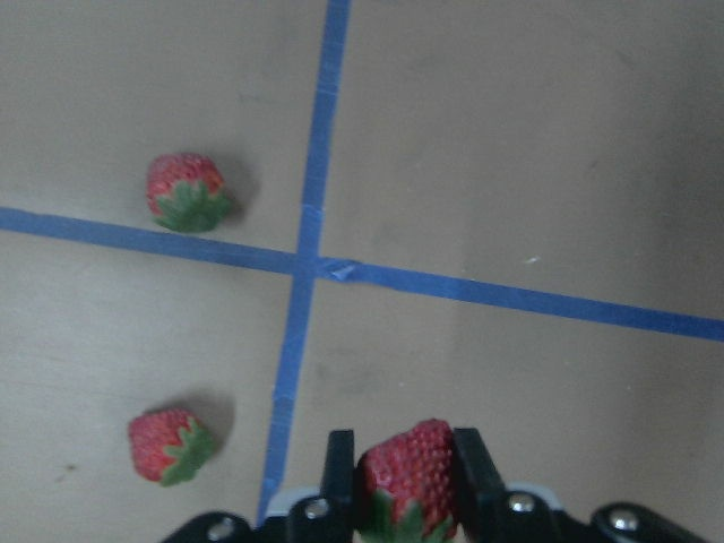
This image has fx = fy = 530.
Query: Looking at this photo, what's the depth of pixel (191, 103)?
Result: 9.0 inches
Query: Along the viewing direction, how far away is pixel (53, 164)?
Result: 9.0 inches
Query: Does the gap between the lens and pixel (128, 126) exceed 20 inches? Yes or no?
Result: no
